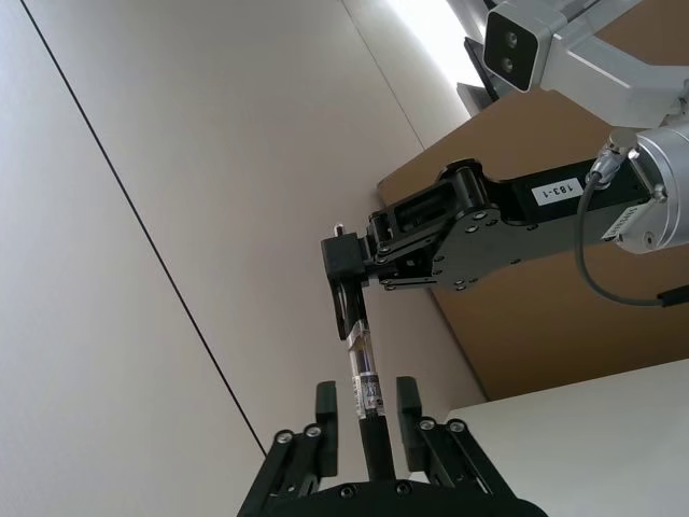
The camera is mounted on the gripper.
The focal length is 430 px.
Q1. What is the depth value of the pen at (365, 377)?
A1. 199 mm

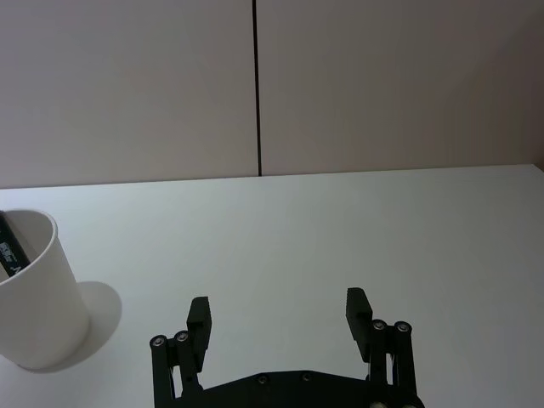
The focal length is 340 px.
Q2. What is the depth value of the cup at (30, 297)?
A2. 228 mm

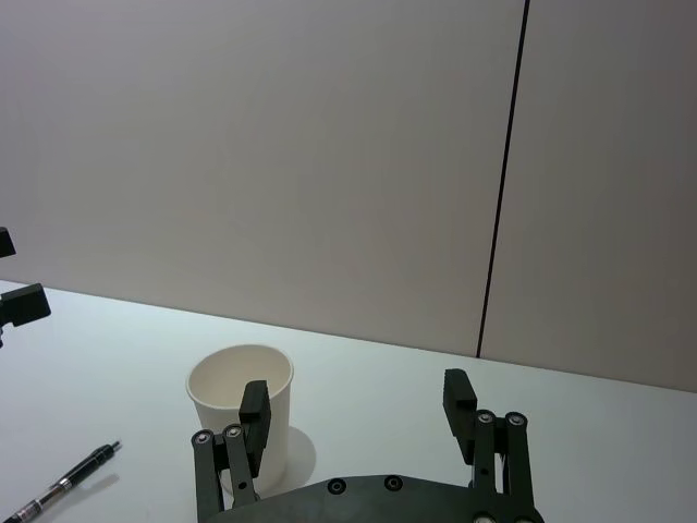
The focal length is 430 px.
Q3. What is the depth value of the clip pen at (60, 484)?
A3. 378 mm

